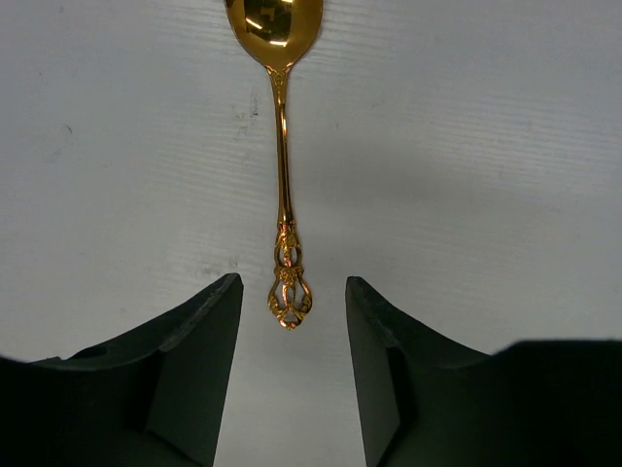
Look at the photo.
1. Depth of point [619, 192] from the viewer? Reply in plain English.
The estimated depth of point [619, 192] from the camera is 7.6 inches.
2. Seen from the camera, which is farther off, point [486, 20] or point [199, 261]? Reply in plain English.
Of the pair point [486, 20] and point [199, 261], the one farther out is point [199, 261].
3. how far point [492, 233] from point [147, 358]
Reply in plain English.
The real-world distance between point [492, 233] and point [147, 358] is approximately 7.4 inches.
